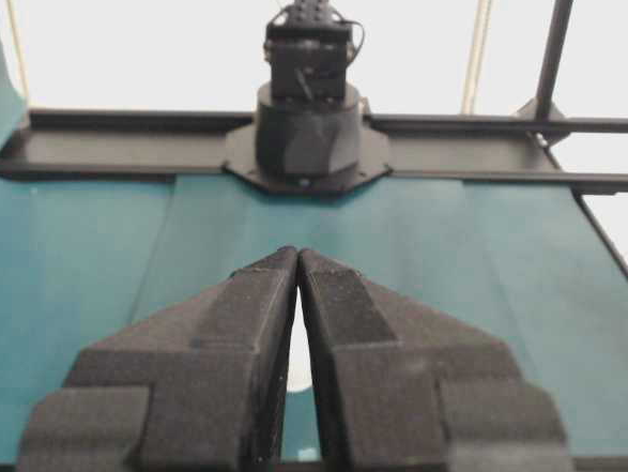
3D dist point (x=435, y=425) to point (x=415, y=392): 0.2 in.
lens-to-point (x=411, y=163) distance: 32.2 in.
camera depth of point (x=435, y=425): 3.3 in.
measured depth of point (x=181, y=63): 42.0 in.
camera depth of point (x=105, y=270): 24.1 in.
point (x=165, y=333) camera distance: 4.0 in.
